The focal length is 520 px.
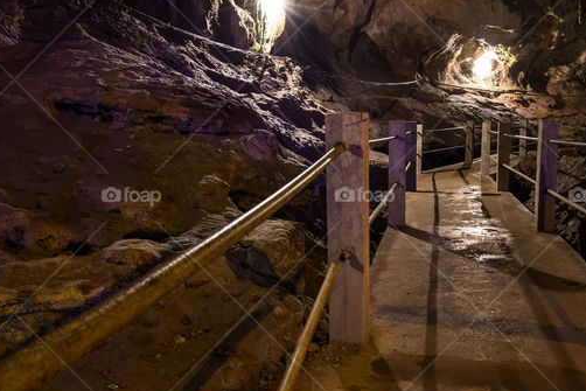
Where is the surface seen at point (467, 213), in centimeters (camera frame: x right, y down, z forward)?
(215, 22, 616)

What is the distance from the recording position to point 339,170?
242cm

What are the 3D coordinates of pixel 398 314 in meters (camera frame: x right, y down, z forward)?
(0.66, 0.74, 3.13)

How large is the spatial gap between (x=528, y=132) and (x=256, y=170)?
47.1 ft

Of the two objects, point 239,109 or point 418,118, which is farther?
point 418,118

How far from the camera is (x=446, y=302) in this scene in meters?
3.32

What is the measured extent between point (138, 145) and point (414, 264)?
122 inches

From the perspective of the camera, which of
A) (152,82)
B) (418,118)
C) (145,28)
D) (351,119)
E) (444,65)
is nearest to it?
(351,119)

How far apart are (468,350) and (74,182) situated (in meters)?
3.44

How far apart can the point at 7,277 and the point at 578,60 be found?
20.4 meters

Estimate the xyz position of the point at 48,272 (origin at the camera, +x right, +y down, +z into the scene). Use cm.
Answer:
(-141, 46, 315)

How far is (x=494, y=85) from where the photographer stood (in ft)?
70.2

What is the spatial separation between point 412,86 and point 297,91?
803 cm

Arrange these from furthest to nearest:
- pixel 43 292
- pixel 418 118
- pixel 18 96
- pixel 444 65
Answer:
pixel 444 65, pixel 418 118, pixel 18 96, pixel 43 292

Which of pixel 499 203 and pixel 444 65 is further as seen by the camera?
pixel 444 65

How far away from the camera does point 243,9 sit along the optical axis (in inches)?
580

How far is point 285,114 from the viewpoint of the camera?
10069mm

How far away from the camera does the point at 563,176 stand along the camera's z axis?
35.1 feet

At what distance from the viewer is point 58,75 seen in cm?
624

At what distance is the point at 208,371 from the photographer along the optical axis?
8.34 ft

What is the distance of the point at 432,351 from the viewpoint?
2612 mm

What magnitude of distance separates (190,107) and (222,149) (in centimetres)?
83

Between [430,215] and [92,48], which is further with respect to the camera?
[92,48]
